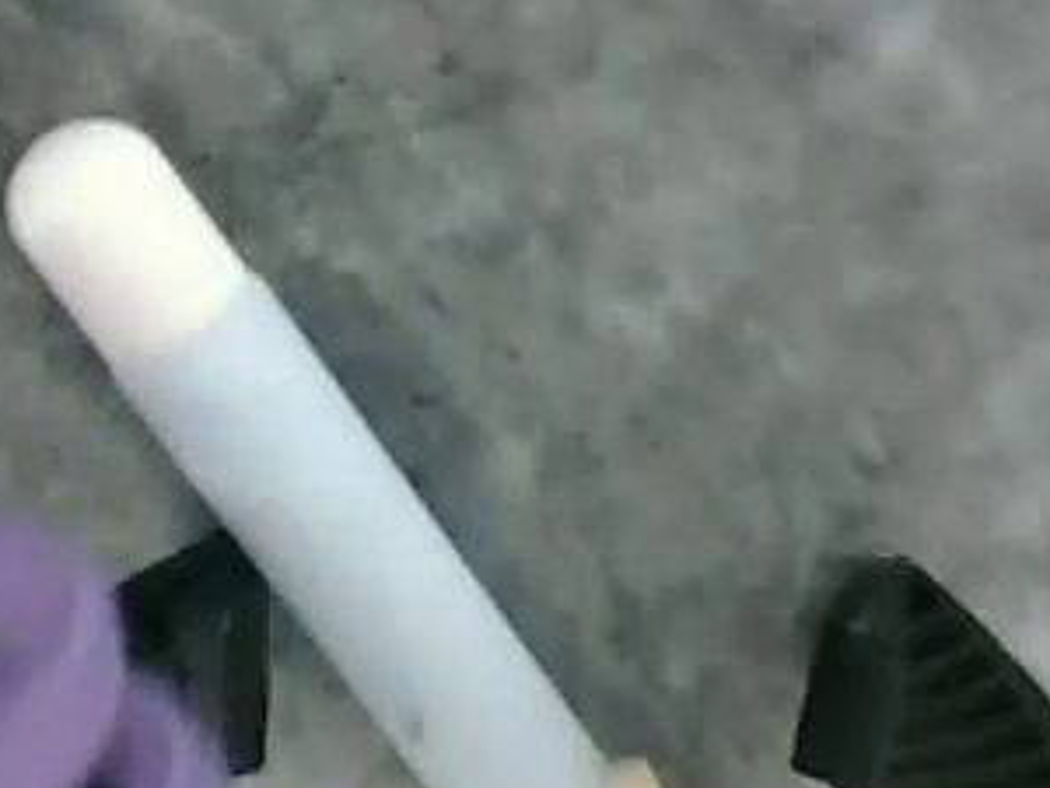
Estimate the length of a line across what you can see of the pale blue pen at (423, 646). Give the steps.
True size ≈ 1.2 cm
Opposite edges: (357, 698), (490, 596)
Size in pixels = √((490 − 357)² + (698 − 596)²) = 168 px
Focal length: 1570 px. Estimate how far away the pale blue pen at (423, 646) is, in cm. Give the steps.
Depth = focal length × true size / size in pixels = 1570 × 1.2 / 168 = 11.2 cm
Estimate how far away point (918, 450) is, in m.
0.118
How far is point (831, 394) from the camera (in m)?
0.117
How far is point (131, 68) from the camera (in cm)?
10.8
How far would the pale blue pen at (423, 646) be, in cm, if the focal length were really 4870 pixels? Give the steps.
Depth = focal length × true size / size in pixels = 4870 × 1.2 / 168 = 34.8 cm
